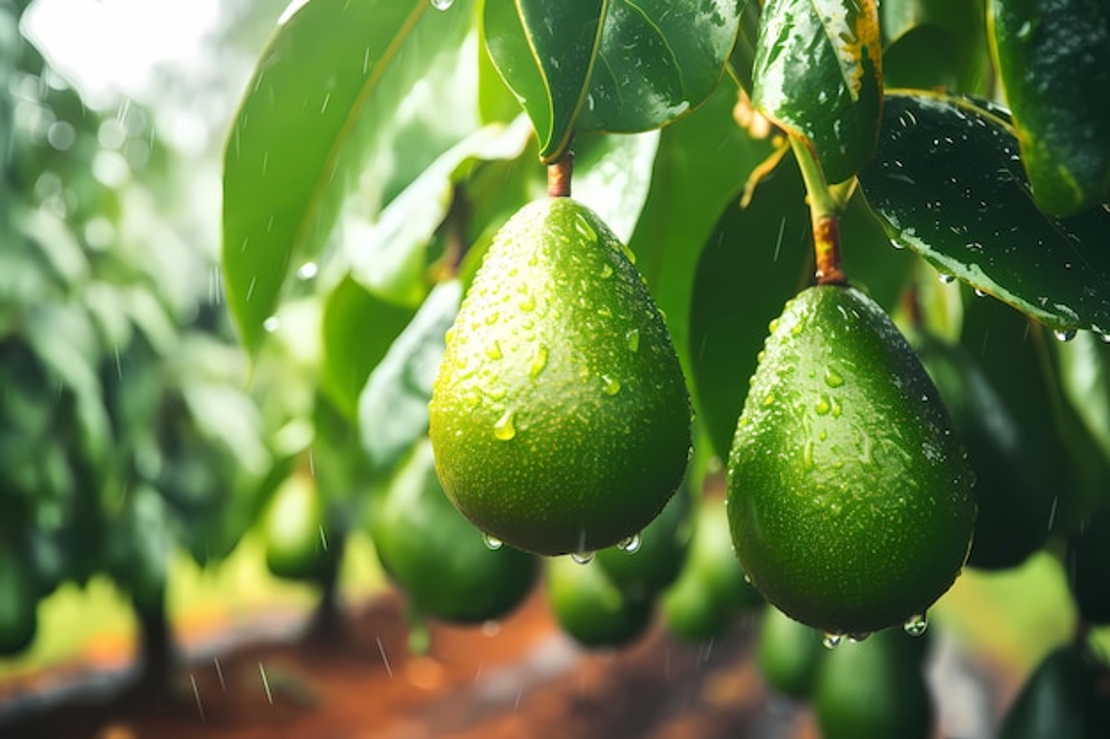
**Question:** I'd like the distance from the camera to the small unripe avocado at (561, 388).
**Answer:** 466 mm

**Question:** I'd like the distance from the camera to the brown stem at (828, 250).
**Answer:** 498 mm

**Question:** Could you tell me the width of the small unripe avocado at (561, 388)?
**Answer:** 73 mm

